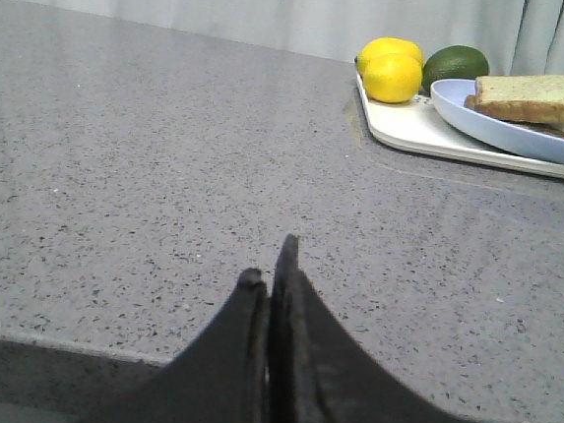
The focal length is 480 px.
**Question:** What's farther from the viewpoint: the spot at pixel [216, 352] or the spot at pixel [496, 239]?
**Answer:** That would be the spot at pixel [496, 239].

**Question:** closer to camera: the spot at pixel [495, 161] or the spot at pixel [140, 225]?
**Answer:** The closer one is the spot at pixel [140, 225].

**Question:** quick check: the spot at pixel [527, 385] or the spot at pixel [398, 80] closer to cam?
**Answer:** Should be the spot at pixel [527, 385].

